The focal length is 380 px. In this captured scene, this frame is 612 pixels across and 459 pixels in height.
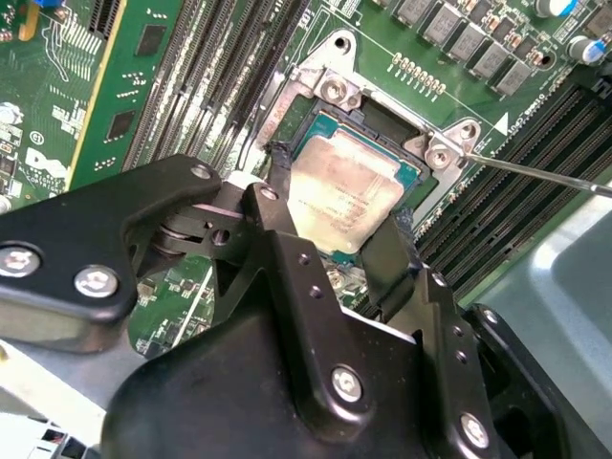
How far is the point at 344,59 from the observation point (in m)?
0.13

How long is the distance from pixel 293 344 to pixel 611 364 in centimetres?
12.0

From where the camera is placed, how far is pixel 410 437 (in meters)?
0.07

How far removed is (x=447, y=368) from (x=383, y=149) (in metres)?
0.08

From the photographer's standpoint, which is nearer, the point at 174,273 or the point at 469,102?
the point at 469,102

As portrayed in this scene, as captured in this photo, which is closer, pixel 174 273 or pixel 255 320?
pixel 255 320

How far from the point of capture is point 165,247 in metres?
0.10

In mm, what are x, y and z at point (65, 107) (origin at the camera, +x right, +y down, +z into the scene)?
(-88, -44, 138)

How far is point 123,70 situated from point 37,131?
0.203 ft

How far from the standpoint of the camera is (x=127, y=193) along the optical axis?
84 mm

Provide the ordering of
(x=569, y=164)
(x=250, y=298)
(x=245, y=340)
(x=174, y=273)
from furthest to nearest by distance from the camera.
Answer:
(x=174, y=273) > (x=569, y=164) > (x=250, y=298) > (x=245, y=340)

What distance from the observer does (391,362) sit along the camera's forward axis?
8.1 cm

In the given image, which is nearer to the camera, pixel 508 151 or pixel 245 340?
pixel 245 340

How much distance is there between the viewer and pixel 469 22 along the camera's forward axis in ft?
0.39

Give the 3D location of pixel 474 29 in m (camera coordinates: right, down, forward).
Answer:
(0.052, -0.060, 0.114)

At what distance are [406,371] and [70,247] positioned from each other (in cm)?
7.0

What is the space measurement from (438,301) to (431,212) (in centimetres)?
6.3

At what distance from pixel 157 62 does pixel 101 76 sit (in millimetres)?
26

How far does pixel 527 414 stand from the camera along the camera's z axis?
0.299 feet

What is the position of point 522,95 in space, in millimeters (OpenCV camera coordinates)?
(77, -47, 132)

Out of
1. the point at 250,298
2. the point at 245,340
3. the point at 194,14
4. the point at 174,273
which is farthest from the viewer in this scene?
the point at 174,273

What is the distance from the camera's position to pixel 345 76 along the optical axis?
0.419 ft

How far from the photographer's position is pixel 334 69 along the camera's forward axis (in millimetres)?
127
